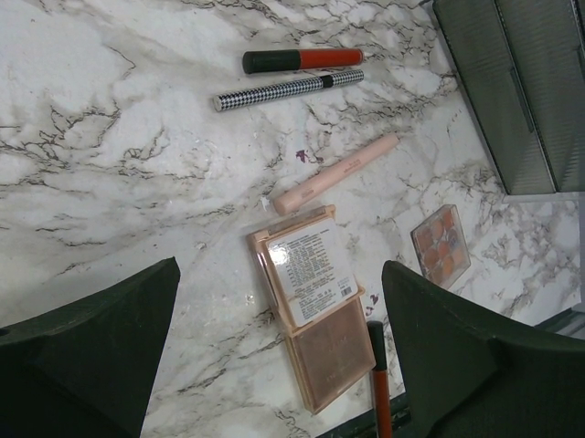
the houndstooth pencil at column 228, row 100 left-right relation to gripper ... left
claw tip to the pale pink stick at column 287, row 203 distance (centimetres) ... 9
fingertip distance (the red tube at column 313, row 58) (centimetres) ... 17
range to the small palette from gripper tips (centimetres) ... 24
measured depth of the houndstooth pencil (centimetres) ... 22
